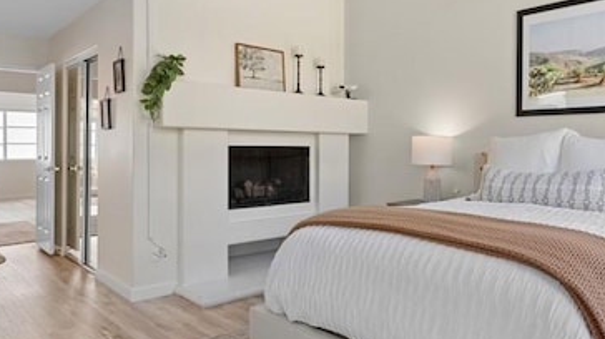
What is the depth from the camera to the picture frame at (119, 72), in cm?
377.5
